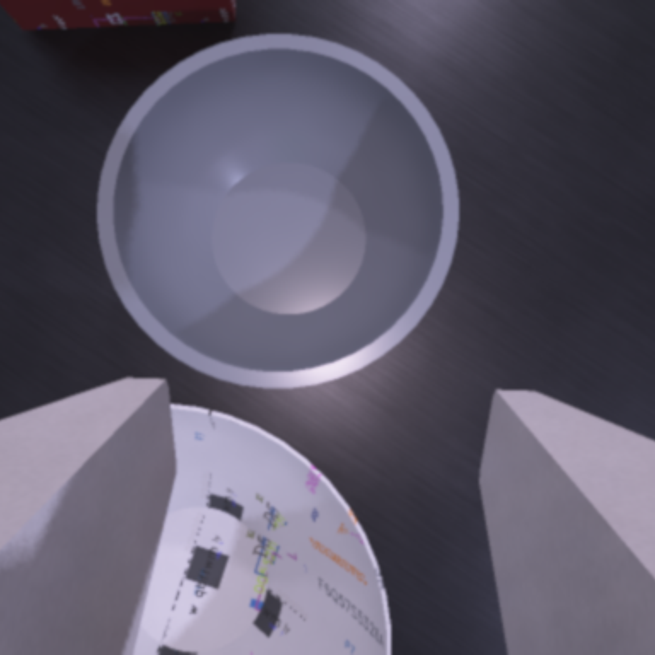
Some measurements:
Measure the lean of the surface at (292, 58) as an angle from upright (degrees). 3
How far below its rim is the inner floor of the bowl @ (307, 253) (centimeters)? 4.2
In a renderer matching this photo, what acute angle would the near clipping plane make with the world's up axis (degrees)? 85
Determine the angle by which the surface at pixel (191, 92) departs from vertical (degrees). 6
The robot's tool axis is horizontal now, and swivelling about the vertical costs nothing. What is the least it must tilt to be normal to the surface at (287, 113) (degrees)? 38
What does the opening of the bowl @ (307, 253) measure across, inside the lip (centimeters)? 10.1
